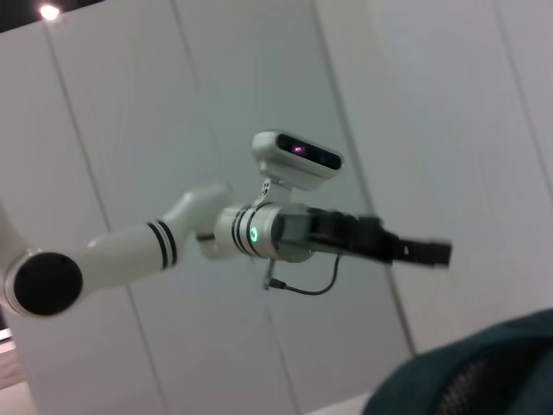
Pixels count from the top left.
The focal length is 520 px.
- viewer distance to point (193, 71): 160 cm.
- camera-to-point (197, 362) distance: 161 cm.
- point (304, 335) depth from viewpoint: 163 cm.
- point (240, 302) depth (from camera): 162 cm.
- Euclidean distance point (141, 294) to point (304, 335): 52 cm.
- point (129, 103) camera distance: 160 cm.
